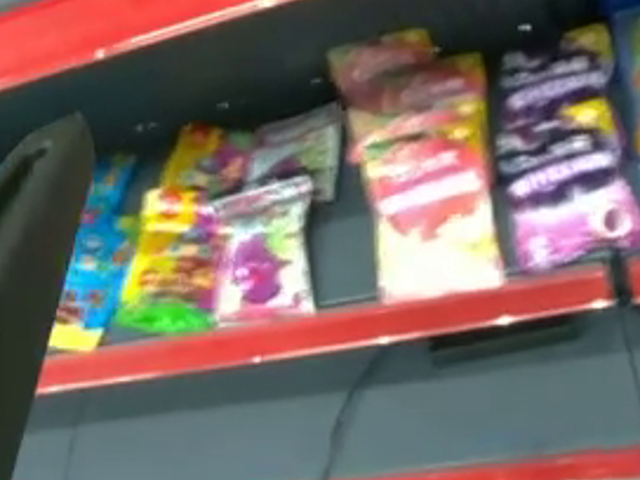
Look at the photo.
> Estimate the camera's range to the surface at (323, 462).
1.084 m
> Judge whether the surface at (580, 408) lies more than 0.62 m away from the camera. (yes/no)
yes
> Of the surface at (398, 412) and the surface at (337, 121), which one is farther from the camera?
the surface at (398, 412)
